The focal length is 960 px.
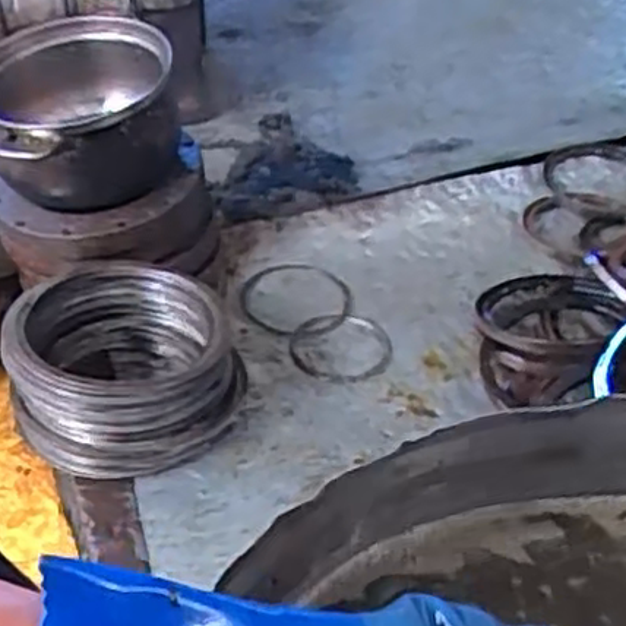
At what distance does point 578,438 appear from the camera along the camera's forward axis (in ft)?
1.819

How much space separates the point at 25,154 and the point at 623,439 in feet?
2.332

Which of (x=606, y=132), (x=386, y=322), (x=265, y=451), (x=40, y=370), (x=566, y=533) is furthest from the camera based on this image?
(x=606, y=132)

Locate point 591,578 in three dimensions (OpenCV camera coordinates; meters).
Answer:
(0.163, 0.156, 0.559)

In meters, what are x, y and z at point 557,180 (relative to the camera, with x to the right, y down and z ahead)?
(0.343, -0.183, 1.394)

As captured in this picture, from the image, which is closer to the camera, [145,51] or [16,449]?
[16,449]

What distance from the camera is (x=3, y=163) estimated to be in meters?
1.070

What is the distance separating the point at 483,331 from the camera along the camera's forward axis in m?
1.117

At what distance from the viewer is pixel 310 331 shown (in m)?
1.158

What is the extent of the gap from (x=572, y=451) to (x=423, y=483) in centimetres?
9.0

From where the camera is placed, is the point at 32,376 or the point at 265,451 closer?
the point at 32,376

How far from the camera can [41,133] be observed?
100.8cm

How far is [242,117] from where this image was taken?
1610 mm

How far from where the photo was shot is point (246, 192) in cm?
136.7

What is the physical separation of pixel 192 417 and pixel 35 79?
21.05 inches

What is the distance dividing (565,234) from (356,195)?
29.4 cm

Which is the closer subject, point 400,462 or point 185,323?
point 400,462

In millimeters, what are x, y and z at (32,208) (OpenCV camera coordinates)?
(-312, -115, 1070)

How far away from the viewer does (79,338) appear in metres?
1.065

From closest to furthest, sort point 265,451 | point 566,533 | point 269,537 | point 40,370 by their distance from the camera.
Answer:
point 269,537 < point 566,533 < point 40,370 < point 265,451

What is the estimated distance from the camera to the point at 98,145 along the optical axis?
103.4 cm

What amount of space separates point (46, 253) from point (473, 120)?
861mm

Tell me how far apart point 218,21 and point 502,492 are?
1.792m
